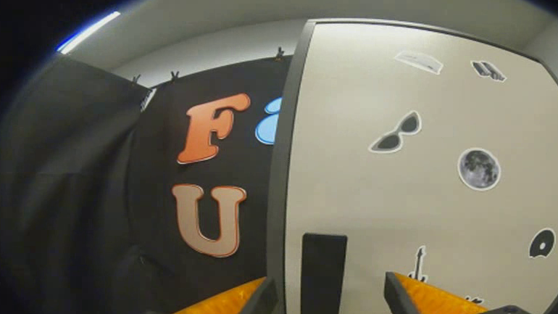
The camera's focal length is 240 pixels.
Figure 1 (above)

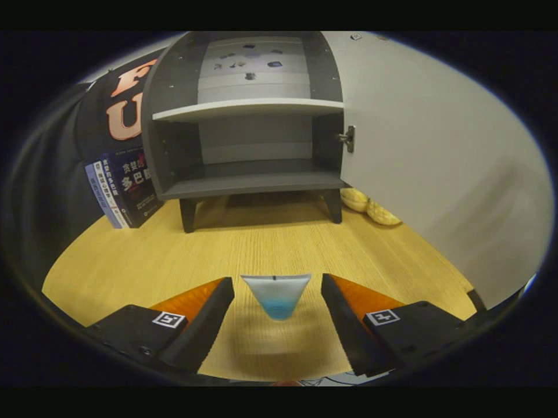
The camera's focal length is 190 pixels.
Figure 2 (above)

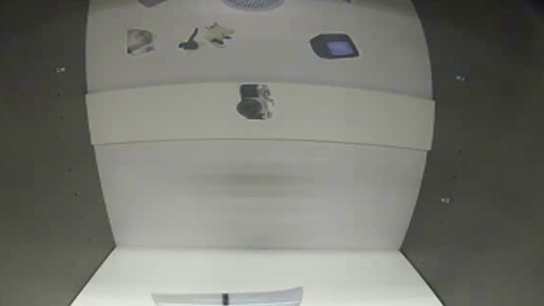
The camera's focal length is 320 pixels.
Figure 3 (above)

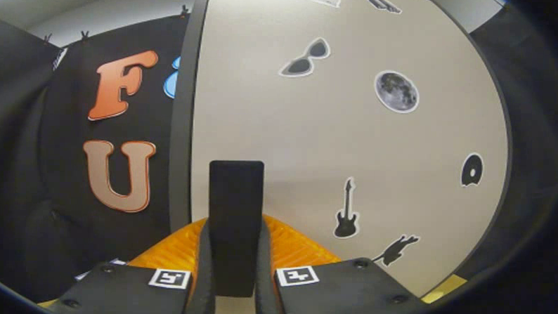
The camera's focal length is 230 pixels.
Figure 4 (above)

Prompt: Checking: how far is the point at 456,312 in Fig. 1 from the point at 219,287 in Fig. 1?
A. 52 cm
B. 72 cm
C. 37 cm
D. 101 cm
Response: B.

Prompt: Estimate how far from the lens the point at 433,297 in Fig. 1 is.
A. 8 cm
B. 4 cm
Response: A.

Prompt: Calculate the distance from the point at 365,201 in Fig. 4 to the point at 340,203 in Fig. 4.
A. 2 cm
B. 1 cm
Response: A.

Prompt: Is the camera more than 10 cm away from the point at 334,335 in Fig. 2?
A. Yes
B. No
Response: A.

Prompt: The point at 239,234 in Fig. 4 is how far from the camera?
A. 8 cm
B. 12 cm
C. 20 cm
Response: B.

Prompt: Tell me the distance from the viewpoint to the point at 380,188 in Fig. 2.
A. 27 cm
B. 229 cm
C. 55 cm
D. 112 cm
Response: A.

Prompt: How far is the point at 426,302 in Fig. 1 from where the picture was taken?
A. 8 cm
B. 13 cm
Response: A.

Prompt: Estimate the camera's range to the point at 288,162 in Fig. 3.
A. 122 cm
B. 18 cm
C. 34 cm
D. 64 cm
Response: C.

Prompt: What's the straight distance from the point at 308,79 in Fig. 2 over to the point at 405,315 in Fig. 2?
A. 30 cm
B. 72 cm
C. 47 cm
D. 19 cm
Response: B.

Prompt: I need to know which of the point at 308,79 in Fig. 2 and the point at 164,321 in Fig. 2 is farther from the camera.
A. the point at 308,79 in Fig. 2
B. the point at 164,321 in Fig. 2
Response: A.

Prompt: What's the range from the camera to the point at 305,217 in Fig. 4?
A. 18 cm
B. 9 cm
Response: A.

